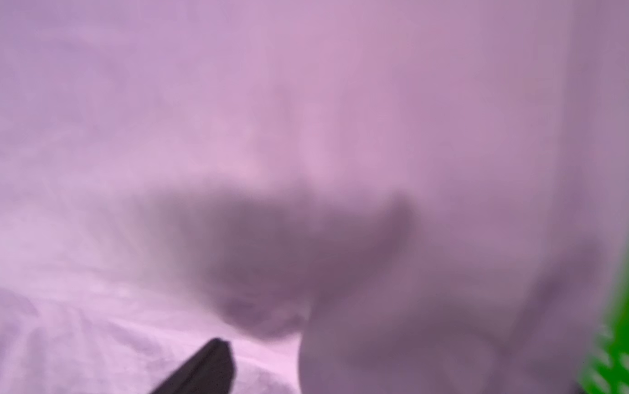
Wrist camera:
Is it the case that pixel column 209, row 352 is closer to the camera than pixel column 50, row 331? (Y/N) Y
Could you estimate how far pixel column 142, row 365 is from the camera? Looks like 131 mm.
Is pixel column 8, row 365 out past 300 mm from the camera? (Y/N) N
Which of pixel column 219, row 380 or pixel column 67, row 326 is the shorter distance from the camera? I'd say pixel column 219, row 380.
